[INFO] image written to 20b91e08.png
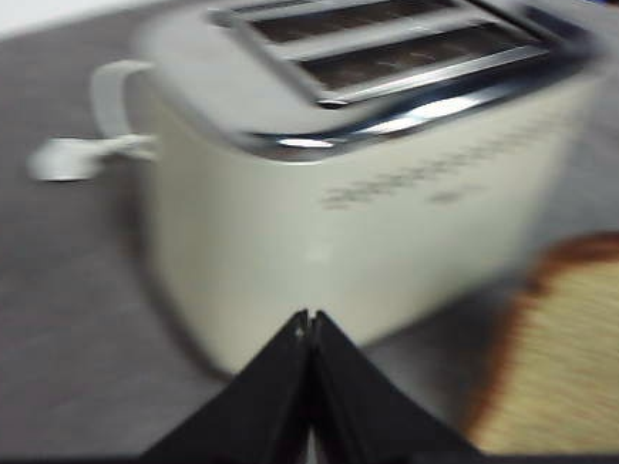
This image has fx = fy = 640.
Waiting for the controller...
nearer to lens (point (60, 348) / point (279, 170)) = point (279, 170)
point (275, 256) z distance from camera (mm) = 302
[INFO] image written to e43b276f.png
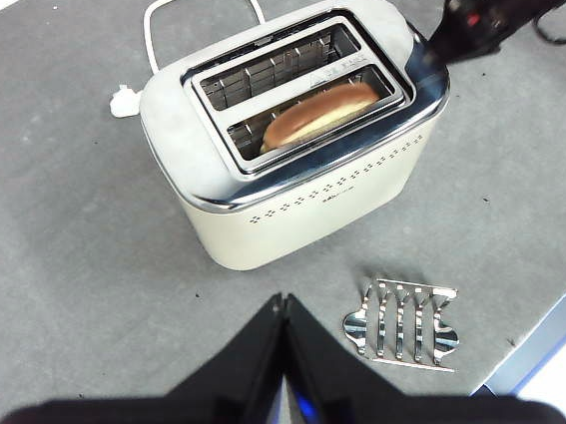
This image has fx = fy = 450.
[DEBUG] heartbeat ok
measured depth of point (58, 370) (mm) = 462
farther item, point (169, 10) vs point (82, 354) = point (169, 10)
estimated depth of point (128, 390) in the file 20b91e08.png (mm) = 380
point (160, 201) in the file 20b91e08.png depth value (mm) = 369
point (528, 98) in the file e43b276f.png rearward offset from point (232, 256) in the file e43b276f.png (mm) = 151
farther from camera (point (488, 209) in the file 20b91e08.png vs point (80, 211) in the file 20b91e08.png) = point (80, 211) in the file 20b91e08.png
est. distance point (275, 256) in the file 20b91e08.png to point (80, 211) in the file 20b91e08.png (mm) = 251
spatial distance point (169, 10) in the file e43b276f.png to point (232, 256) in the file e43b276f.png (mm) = 418
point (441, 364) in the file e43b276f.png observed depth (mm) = 464
